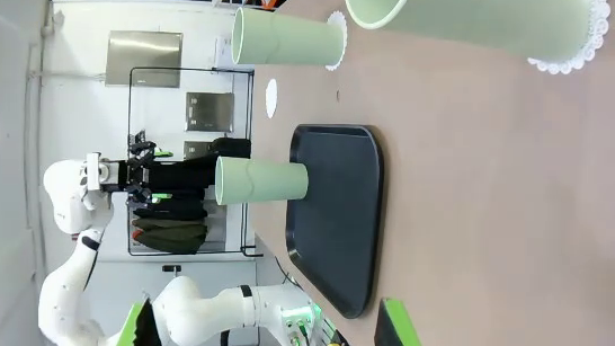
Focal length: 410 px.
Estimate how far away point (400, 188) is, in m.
0.448
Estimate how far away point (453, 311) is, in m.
0.350
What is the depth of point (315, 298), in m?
0.697
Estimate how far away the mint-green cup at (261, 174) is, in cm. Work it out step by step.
Physical size ≈ 7.1 cm
Opposite edges: (261, 160), (261, 201)
Size in pixels = 201 - 160 = 41 px
Depth = focal length · physical size / size in pixels = 410 · 7.1 / 41 = 71.0 cm
